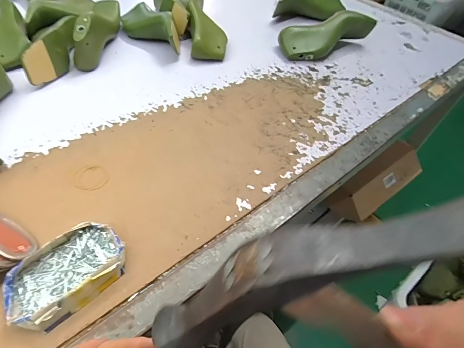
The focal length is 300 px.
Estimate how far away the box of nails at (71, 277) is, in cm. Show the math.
Opposite edges: (5, 319), (119, 237)
Real size: about 16.5 cm
Size in pixels = sqrt((119 - 5)^2 + (319 - 237)^2) = 140 px
Distance = focal length * real size / size in pixels = 300 * 16.5 / 140 = 35.4 cm
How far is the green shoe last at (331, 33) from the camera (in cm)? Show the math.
Opposite edges: (281, 49), (377, 21)
Real size: about 23.8 cm
Size in pixels = sqrt((377 - 281)^2 + (49 - 21)^2) = 100 px
Distance = focal length * real size / size in pixels = 300 * 23.8 / 100 = 71.4 cm
